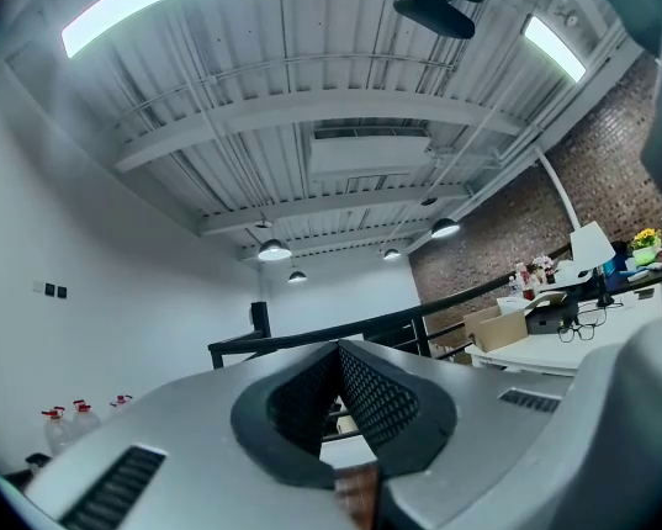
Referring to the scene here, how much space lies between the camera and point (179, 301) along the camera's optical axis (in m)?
2.256

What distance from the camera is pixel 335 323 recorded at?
5.650m

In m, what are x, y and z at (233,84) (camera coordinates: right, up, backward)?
(-0.898, 1.579, -1.089)

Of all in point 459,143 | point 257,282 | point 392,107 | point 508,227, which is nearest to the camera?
point 392,107

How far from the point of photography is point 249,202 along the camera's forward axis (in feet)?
9.685

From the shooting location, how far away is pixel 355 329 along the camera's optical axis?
1.208m

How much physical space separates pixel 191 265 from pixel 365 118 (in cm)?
330.5

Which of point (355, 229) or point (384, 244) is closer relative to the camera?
point (355, 229)

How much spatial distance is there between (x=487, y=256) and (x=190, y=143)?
5231 mm

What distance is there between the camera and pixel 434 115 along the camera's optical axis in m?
1.424

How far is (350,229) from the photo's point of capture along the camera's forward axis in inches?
194.44

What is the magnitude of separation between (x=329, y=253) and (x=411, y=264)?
2881 millimetres

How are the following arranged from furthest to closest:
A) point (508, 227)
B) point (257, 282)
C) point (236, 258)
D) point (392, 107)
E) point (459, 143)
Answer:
point (257, 282) → point (236, 258) → point (508, 227) → point (459, 143) → point (392, 107)

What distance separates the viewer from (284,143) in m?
1.920

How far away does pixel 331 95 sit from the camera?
4.257ft

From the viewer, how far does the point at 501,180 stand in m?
2.374

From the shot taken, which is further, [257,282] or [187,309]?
[257,282]

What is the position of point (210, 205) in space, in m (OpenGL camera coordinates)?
(-2.062, 0.971, -2.730)

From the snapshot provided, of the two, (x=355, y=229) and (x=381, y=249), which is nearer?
(x=355, y=229)

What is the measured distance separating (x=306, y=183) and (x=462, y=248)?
3.936 m

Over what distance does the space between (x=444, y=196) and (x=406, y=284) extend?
3.435 meters

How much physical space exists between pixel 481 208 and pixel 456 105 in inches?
100.83

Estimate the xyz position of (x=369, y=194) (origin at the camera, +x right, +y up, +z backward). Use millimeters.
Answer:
(708, 1311, -3218)
